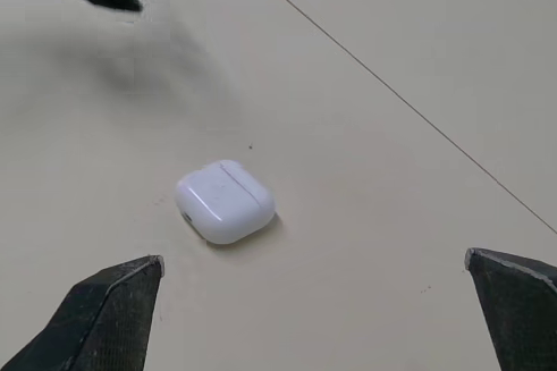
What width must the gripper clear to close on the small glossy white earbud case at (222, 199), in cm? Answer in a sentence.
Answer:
For the small glossy white earbud case at (222, 199), the width is 4.3 cm.
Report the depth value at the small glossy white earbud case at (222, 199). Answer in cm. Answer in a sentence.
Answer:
The distance from the camera to the small glossy white earbud case at (222, 199) comes out to 23.0 cm.
